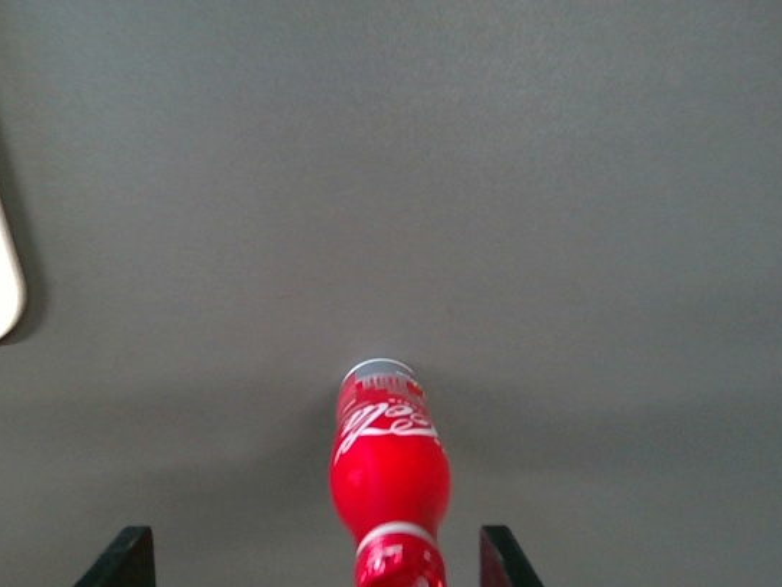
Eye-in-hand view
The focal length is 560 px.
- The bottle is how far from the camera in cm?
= 18.9
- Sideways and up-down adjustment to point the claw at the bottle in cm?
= 2.4 to the right, 0.2 up
